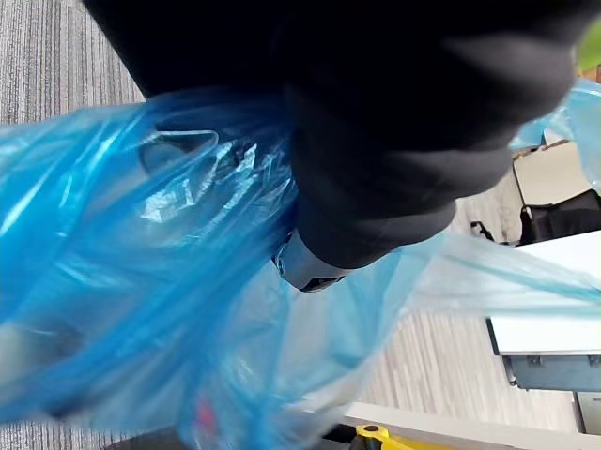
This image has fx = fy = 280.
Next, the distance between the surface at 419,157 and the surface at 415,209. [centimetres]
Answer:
1.9 cm
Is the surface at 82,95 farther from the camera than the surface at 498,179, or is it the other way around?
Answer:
The surface at 82,95
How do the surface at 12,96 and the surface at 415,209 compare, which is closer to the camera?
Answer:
The surface at 415,209
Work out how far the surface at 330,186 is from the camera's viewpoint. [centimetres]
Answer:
8.0 cm
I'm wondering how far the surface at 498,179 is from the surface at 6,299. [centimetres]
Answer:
21.0 cm
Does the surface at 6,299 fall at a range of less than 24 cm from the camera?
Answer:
Yes
